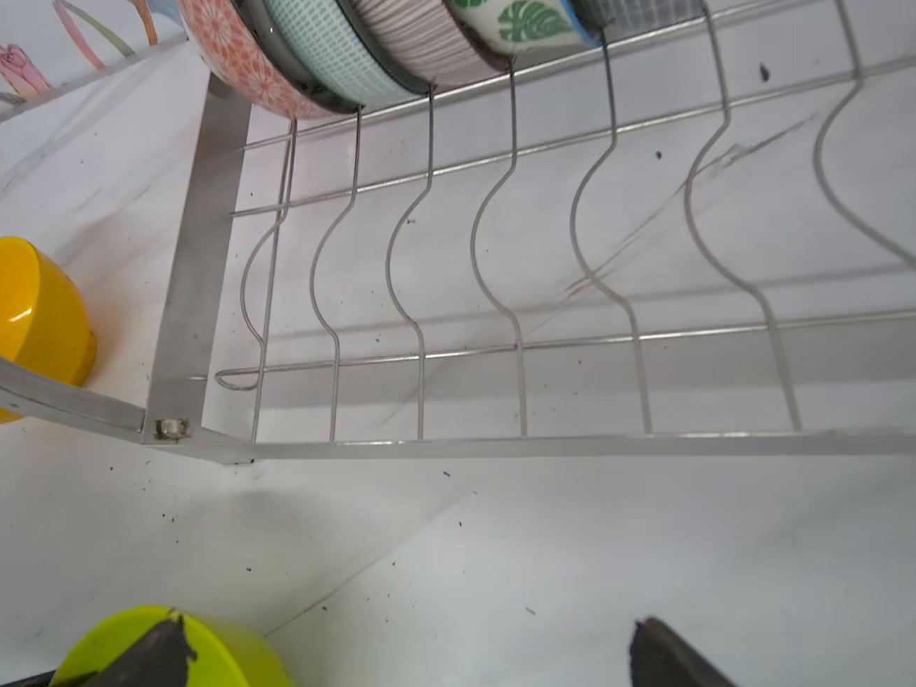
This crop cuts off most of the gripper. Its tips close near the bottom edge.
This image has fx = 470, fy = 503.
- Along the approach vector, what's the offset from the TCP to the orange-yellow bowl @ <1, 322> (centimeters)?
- 24.4 cm.
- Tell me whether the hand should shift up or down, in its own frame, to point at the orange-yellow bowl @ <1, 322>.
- Down.
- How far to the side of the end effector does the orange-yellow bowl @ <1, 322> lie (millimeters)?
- Left 270 mm.
